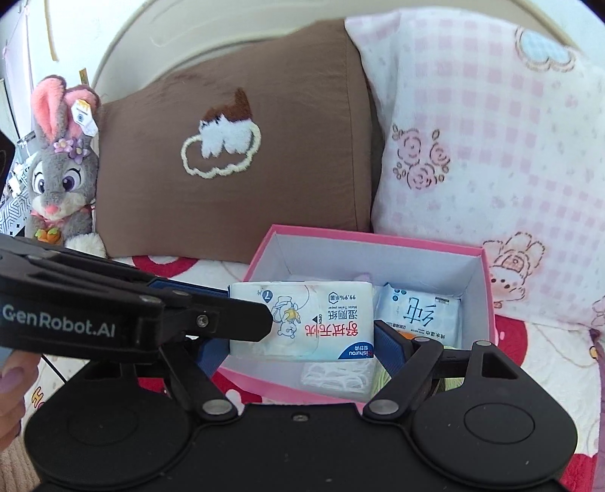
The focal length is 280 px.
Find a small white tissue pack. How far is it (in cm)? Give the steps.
Position in the image: (322, 321)
Edges: (301, 281), (301, 361)
Apparent size = 361 - 281 = 80 px
Real size ≈ 3.9 cm
Depth = focal length × real size / apparent size = 280 × 3.9 / 80 = 13.7 cm
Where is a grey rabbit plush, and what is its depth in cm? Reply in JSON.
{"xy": [66, 204], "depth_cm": 45.8}
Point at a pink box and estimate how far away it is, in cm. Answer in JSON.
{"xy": [290, 253], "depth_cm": 41.8}
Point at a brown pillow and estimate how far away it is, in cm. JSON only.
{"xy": [293, 94], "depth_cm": 29.4}
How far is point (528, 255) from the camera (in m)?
0.268
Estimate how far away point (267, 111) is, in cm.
31.2
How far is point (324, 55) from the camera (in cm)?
26.3
